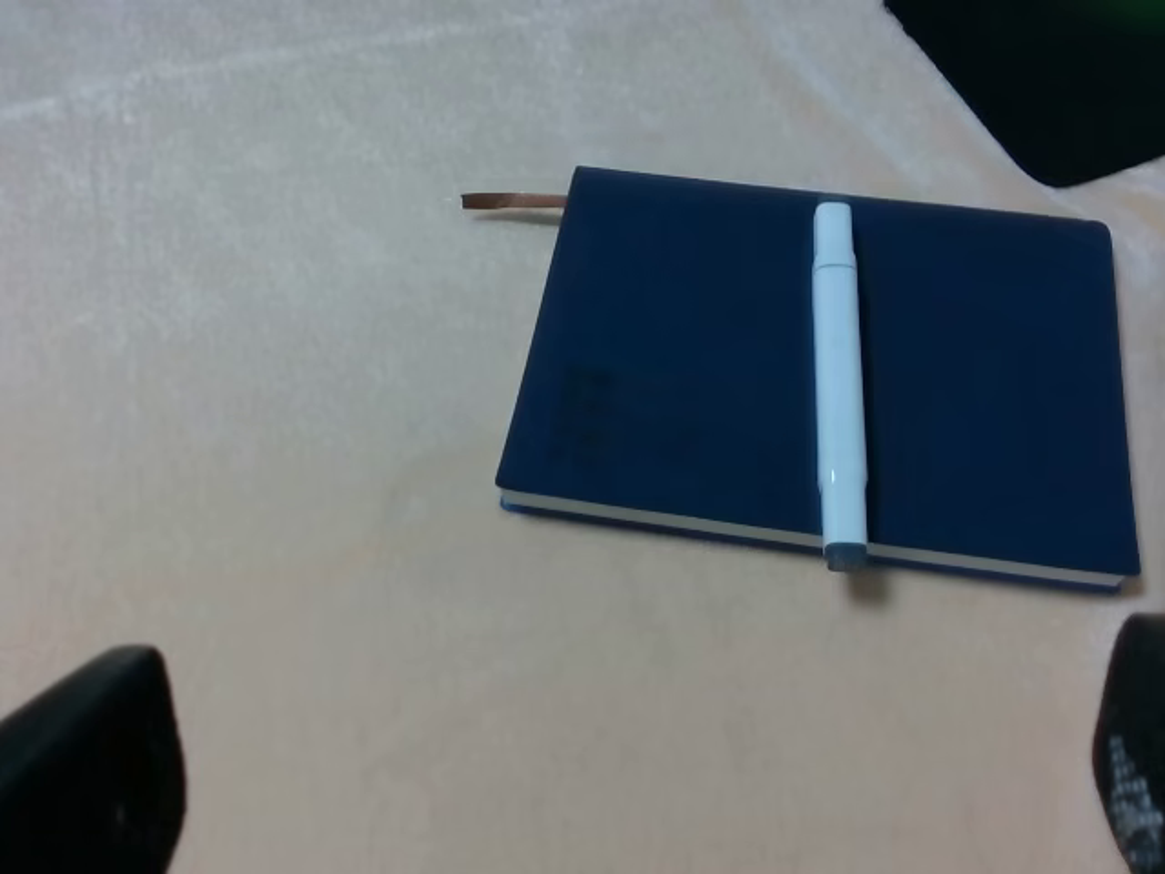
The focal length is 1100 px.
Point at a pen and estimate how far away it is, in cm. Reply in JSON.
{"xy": [836, 383], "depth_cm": 37.5}
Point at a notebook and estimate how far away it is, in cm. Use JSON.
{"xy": [674, 365], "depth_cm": 39.4}
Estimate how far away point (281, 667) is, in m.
0.354
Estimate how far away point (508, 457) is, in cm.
37.6
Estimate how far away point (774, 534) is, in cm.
36.3
